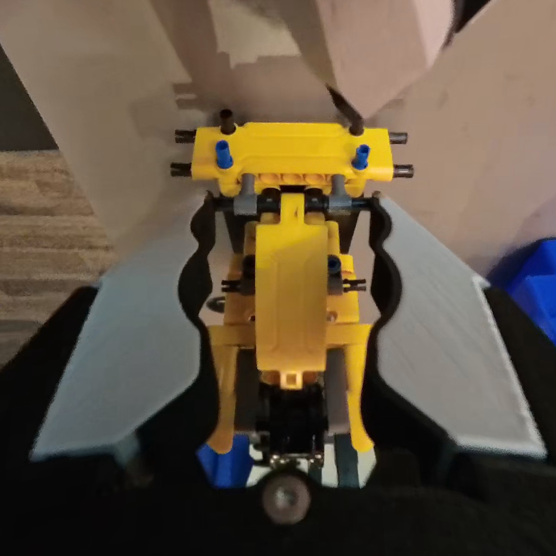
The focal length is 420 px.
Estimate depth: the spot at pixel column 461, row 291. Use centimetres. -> approx. 9.0 centimetres
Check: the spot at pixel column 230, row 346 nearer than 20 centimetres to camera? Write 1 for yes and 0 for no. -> 1
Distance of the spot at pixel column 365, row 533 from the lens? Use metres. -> approx. 0.052 metres
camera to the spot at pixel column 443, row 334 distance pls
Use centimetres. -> approx. 8.1 centimetres
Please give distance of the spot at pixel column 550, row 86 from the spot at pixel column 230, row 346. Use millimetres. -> approx. 153 millimetres
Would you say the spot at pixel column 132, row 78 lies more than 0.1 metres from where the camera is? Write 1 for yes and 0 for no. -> 1
